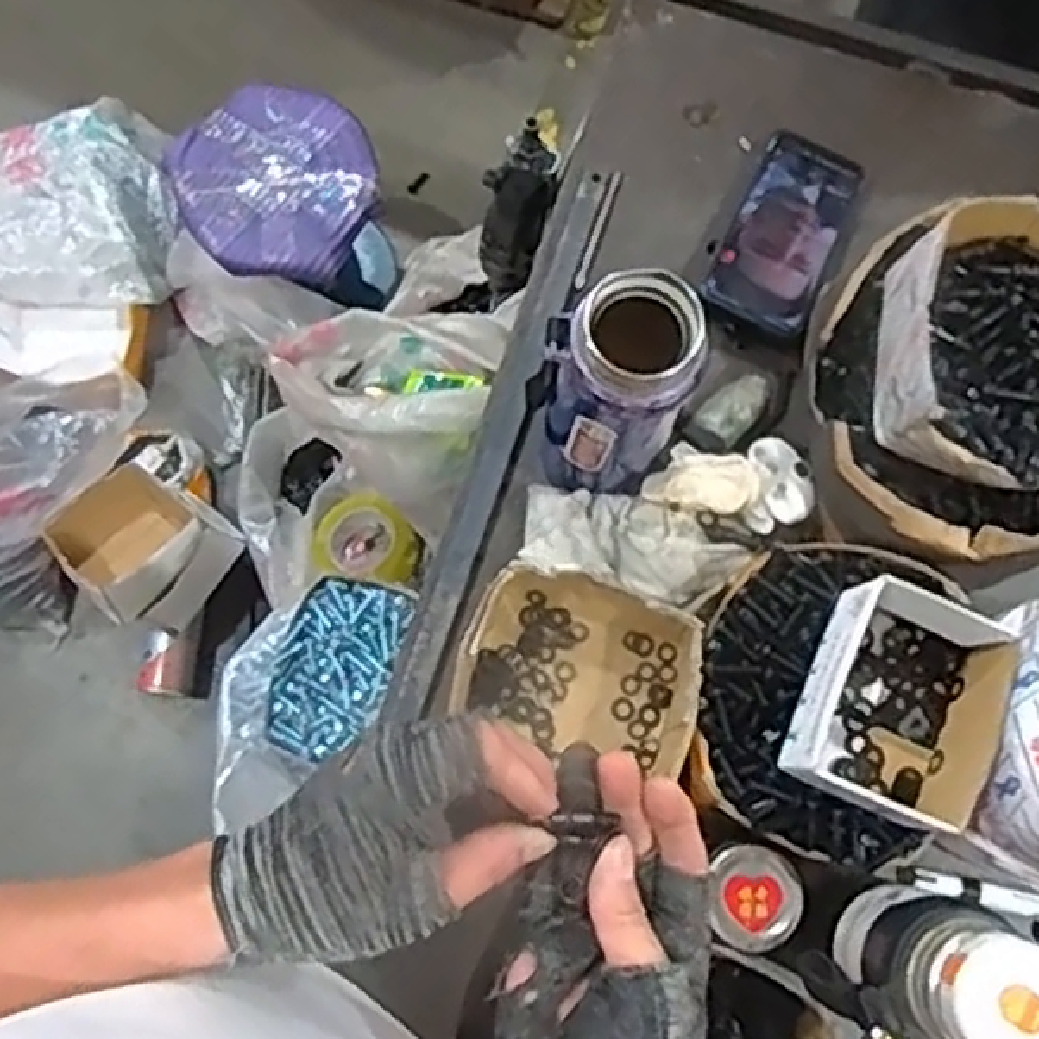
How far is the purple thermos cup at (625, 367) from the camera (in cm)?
64.3
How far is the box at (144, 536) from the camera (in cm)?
124.8
